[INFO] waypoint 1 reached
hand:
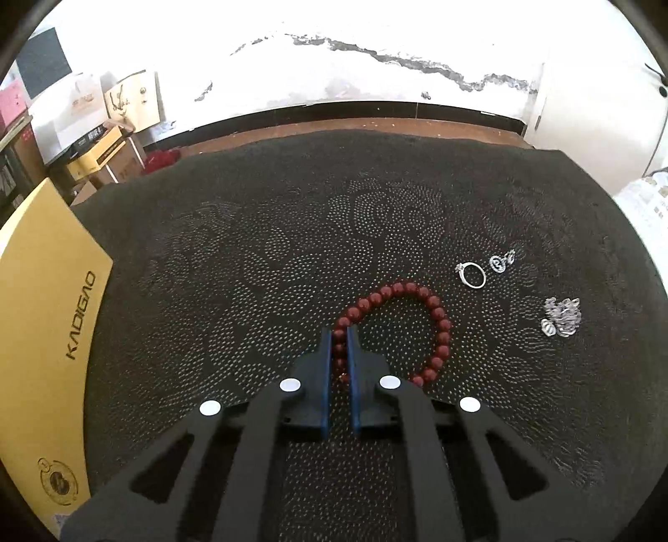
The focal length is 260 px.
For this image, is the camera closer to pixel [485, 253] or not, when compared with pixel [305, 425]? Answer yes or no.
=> no
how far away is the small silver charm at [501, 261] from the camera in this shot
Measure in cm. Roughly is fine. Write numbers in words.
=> fifteen centimetres
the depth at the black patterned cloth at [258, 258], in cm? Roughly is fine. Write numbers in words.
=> seventeen centimetres
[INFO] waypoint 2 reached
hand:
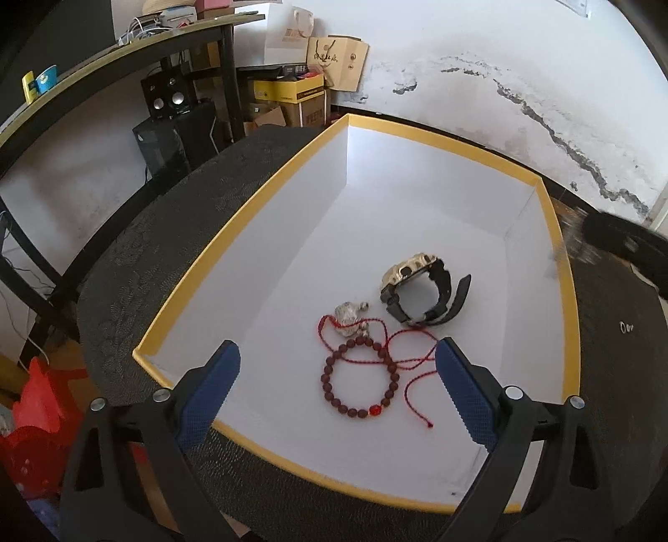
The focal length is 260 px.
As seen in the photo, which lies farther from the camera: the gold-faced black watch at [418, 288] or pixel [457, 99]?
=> pixel [457, 99]
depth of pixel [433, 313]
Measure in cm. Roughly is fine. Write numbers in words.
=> twenty-one centimetres
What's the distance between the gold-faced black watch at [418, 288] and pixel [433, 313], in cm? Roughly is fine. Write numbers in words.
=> four centimetres
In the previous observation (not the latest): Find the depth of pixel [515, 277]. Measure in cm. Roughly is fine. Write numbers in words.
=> fifteen centimetres
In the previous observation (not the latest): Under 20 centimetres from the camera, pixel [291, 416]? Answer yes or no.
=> yes
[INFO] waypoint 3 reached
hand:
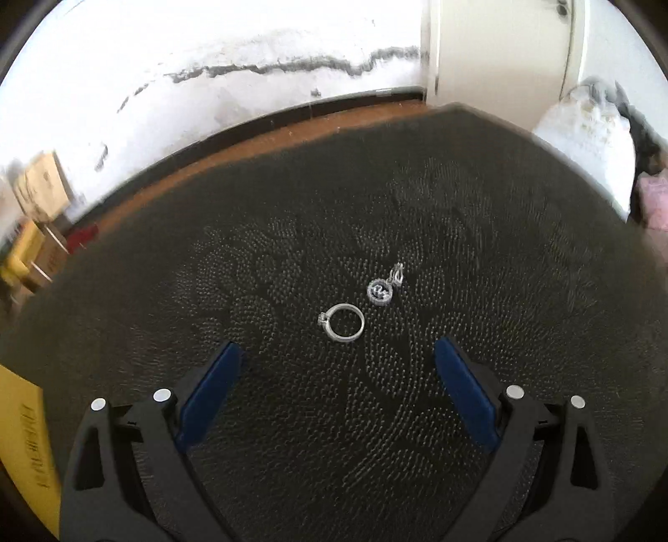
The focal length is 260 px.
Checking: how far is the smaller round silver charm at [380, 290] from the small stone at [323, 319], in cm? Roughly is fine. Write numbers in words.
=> three centimetres
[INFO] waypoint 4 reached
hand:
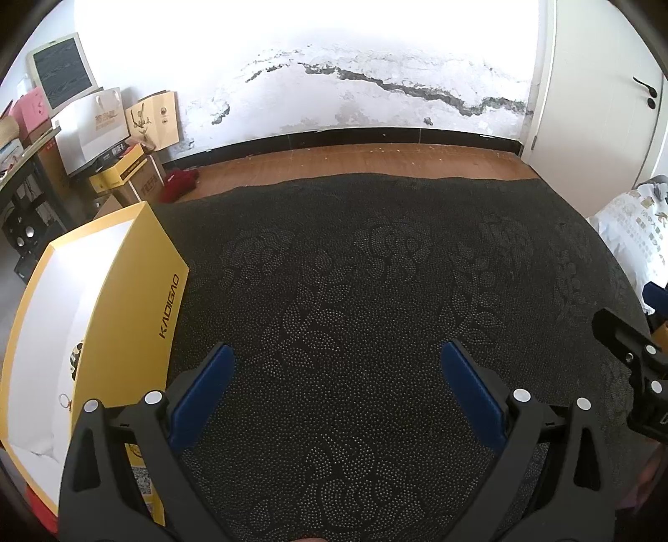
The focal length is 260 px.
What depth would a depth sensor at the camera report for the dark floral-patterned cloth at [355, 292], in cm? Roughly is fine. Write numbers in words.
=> twenty-five centimetres
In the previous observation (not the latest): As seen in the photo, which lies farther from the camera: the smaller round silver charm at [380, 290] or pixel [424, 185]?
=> pixel [424, 185]
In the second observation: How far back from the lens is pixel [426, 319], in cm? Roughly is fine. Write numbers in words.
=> twenty-one centimetres
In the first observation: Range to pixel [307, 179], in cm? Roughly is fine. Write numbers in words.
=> twenty-one centimetres
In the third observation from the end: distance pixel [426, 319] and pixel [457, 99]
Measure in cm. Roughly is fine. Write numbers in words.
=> one hundred forty-six centimetres
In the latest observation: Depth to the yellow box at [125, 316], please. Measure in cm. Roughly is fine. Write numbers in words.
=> fifteen centimetres
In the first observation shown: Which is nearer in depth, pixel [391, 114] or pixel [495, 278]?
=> pixel [495, 278]
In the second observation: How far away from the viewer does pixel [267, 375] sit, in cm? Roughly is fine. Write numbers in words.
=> twenty centimetres
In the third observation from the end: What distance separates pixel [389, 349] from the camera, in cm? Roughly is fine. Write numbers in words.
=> twenty-one centimetres
